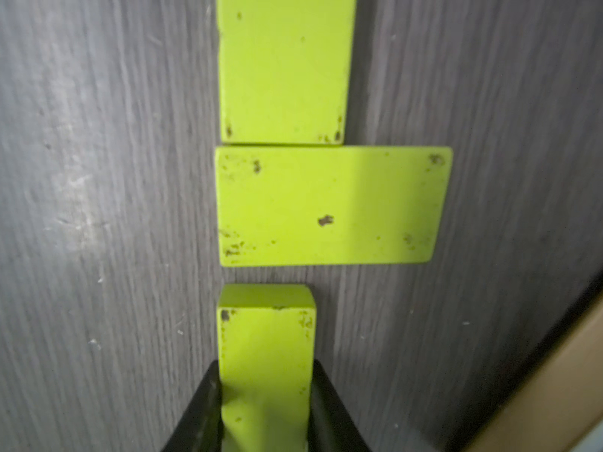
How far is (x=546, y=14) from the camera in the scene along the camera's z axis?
0.253ft

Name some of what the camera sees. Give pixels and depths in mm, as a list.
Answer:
- lime green block [267, 343]: 74 mm

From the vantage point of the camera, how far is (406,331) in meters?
0.099

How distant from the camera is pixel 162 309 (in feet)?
0.266

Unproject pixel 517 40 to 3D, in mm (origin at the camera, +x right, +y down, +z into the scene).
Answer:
(58, -47, 78)

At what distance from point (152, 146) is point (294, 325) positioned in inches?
2.48

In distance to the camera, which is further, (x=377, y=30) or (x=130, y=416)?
(x=130, y=416)

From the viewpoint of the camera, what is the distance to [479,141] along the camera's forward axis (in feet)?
0.275

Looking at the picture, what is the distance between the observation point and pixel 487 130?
8.3 cm

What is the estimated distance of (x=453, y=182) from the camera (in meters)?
0.086

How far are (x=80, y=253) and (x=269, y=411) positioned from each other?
0.076m

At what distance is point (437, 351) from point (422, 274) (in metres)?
0.033

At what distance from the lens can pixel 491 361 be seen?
0.109 m

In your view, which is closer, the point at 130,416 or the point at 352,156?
the point at 352,156

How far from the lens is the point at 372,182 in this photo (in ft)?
0.227

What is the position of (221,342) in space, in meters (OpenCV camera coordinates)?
(-0.024, 0.032, 0.072)
